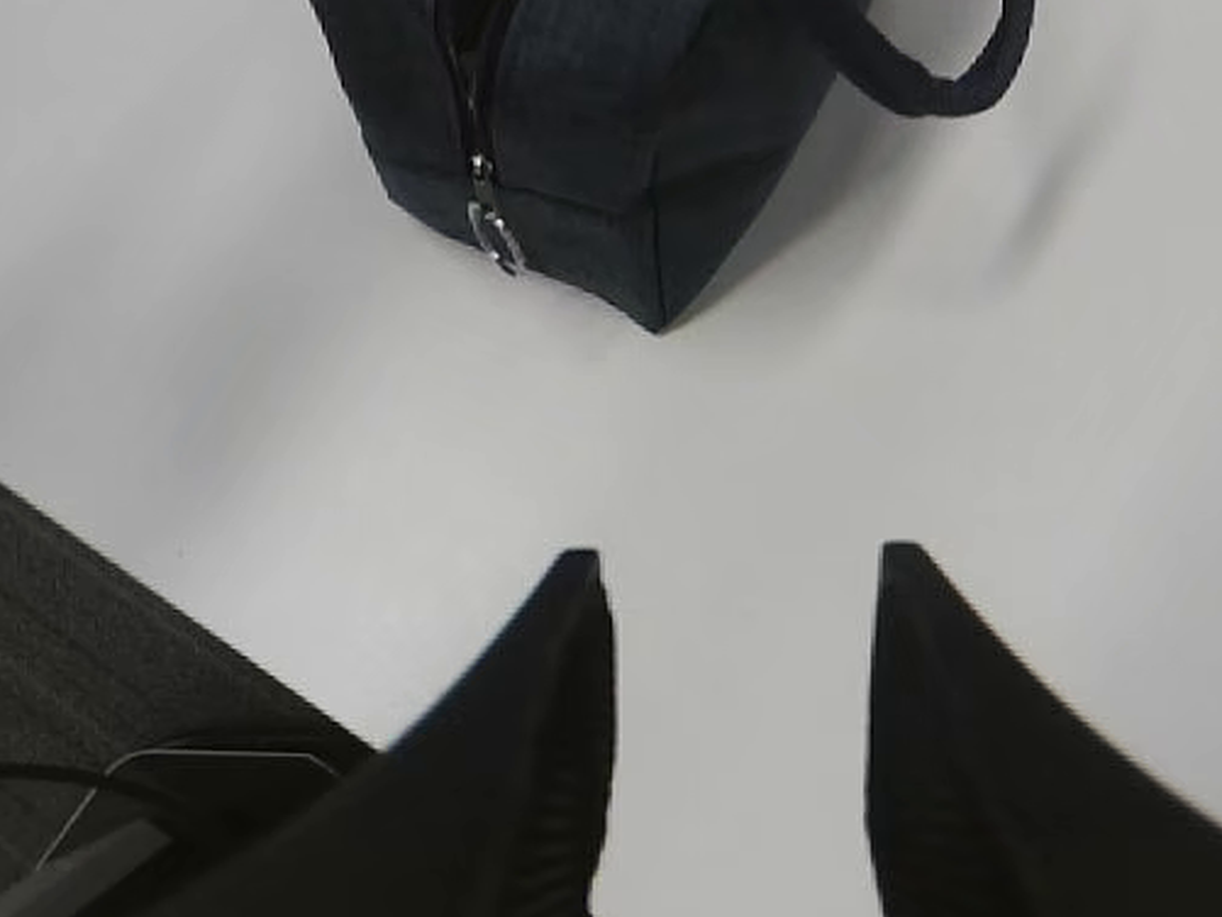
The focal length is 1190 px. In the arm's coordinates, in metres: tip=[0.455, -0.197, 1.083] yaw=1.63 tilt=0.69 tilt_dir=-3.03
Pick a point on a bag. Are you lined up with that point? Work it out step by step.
Bag: at (606, 32)
Where the gripper would land if lowered straight down: (757, 674)
Offset right in the image: about -0.035 m
Offset up in the image: about 0.160 m
Image right, in the arm's axes = (cos(yaw), sin(yaw)) = (cos(1.63), sin(1.63)) = (-0.059, 0.998)
Image up, in the arm's axes = (-sin(yaw), cos(yaw)) = (-0.998, -0.059)
Move = offset right * image right + offset up * image up = -0.035 * (-0.059, 0.998) + 0.160 * (-0.998, -0.059) = (-0.158, -0.044) m
New position = tip + move = (0.455, -0.197) + (-0.158, -0.044) = (0.297, -0.241) m
Length of the move = sqrt((-0.158)^2 + (-0.044)^2) = 0.164 m
Lined up (within 0.02 m)? 0.164 >= 0.02, so no
